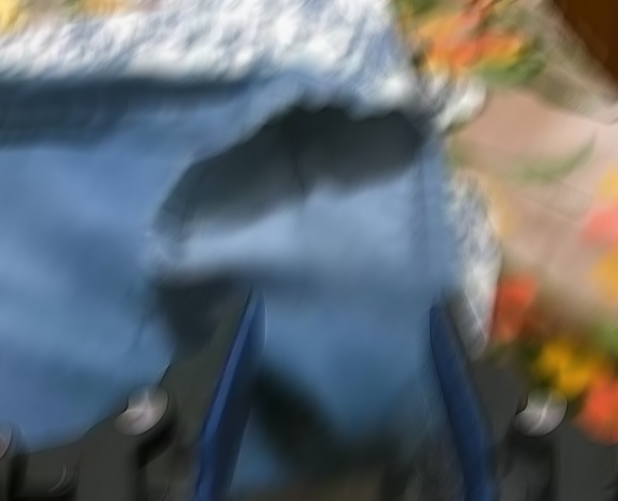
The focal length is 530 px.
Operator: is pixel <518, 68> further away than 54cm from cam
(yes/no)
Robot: yes
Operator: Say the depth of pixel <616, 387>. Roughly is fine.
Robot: 48cm
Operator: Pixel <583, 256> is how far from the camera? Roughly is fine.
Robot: 61cm
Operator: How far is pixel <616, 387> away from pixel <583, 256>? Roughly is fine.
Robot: 18cm
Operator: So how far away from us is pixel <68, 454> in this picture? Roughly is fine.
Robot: 8cm
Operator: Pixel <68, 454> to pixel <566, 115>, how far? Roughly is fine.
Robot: 91cm
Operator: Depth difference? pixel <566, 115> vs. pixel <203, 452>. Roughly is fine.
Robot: 75cm
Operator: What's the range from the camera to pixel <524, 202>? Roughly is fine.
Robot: 69cm
